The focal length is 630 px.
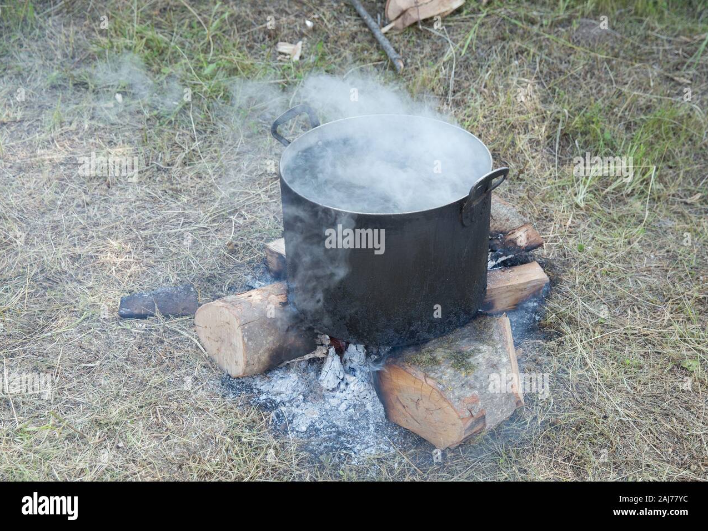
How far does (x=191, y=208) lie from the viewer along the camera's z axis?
4021 millimetres

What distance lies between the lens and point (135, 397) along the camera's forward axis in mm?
2931

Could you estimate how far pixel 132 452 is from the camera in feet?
8.85

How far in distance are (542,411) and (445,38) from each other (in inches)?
117

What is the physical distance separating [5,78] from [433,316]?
3.89 m

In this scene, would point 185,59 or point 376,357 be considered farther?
point 185,59

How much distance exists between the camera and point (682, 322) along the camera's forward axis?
3.40 m

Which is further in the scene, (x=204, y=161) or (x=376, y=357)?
(x=204, y=161)

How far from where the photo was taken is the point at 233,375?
2.97 meters

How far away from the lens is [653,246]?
3900 millimetres

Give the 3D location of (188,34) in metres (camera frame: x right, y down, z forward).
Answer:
(-1.24, -1.74, 4.76)

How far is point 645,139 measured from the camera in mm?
4427

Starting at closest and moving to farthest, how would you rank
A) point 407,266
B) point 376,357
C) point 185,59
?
1. point 407,266
2. point 376,357
3. point 185,59

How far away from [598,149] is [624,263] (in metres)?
1.02

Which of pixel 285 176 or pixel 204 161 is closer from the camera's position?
pixel 285 176

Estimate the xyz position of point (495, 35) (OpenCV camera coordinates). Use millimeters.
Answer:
(1059, -1725, 4756)

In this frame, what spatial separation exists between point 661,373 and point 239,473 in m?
2.08

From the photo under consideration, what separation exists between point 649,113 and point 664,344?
6.87 ft

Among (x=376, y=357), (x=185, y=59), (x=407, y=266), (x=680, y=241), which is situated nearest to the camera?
(x=407, y=266)

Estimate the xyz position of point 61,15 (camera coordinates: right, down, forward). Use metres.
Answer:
(-2.26, -1.94, 4.91)

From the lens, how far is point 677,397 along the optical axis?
119 inches

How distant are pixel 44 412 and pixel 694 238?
12.4 ft

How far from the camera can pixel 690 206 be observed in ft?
13.8
